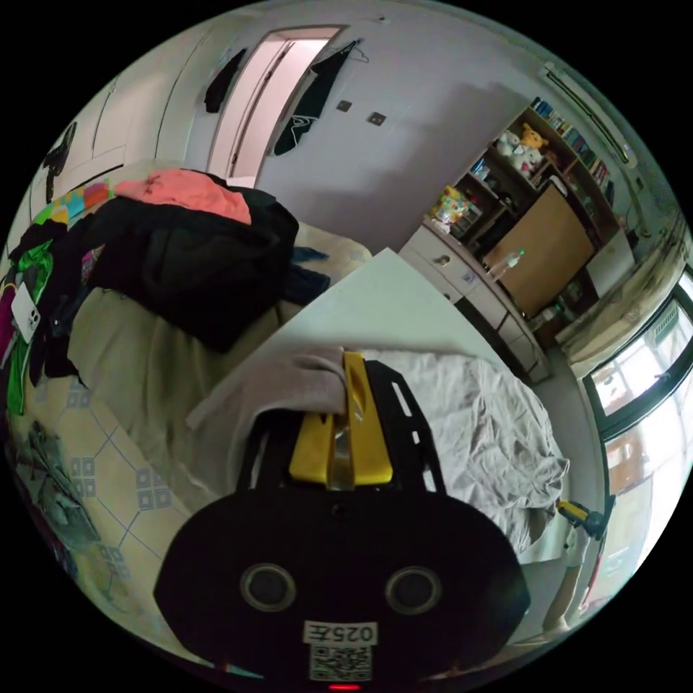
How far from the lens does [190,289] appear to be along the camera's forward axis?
0.255 metres

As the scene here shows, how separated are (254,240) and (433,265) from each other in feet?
2.834

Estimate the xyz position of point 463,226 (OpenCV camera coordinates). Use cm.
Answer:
(71.9, -79.7, 101.7)

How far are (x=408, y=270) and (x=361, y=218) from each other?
4.359ft

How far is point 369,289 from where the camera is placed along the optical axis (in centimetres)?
25.8

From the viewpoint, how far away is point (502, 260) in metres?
0.866

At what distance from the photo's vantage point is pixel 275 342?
0.155m

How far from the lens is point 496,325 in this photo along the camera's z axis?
993 millimetres

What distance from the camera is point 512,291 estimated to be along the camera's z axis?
3.169ft

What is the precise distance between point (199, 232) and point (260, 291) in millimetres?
216

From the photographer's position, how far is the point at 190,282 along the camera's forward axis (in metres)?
0.257

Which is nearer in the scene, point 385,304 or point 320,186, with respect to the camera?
point 385,304

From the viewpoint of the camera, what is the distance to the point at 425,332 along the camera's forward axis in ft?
0.892

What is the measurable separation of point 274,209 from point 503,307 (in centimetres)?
120.6

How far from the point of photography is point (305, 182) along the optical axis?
1297 millimetres

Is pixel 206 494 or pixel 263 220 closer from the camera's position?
pixel 206 494

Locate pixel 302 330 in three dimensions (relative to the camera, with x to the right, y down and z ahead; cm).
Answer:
(-4.1, -1.9, 17.4)

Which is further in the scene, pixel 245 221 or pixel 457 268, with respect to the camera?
pixel 457 268

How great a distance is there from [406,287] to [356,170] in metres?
1.469

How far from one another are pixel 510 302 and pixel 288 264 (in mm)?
1192

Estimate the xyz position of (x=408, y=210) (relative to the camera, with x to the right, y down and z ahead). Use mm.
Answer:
(419, -1010, 1203)

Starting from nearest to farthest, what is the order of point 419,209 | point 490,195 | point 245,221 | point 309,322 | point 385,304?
point 309,322
point 385,304
point 245,221
point 490,195
point 419,209

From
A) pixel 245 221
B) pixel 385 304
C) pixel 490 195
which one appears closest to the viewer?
pixel 385 304
